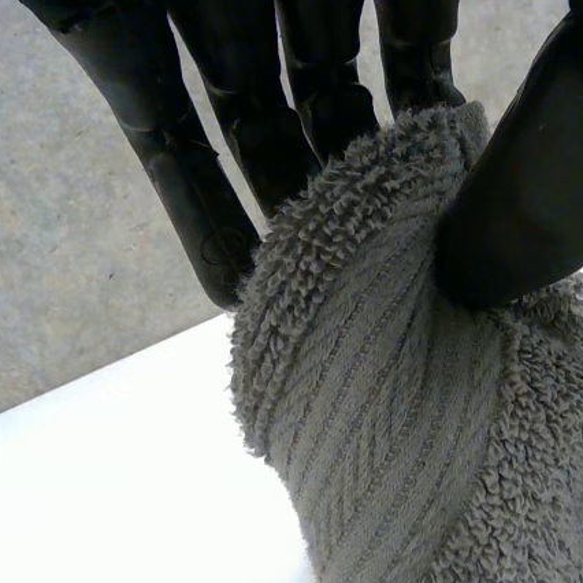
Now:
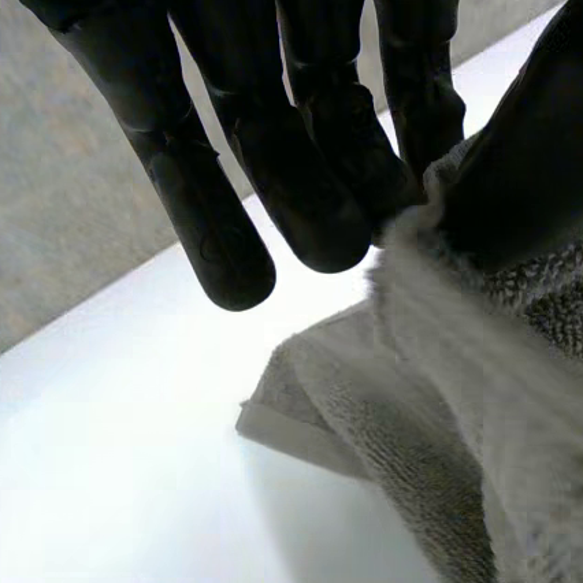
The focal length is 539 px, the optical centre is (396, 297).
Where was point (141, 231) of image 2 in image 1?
[45, 364]
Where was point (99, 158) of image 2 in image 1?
[18, 292]
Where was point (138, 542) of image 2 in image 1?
out of view
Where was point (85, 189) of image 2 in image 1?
out of view
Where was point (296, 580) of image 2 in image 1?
out of view
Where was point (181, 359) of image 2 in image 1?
[36, 498]
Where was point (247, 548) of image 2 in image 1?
out of view
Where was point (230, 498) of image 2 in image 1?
out of view
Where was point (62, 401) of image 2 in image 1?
out of view
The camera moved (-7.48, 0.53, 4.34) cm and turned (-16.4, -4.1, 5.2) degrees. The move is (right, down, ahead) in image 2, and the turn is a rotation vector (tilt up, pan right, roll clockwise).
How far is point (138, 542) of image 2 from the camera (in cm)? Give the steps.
Same point in image 1: out of view, so can't triangulate
Depth by eye ~ 32.5 cm
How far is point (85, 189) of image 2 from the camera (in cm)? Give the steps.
Same point in image 1: out of view, so can't triangulate
Depth by eye ~ 57.1 cm
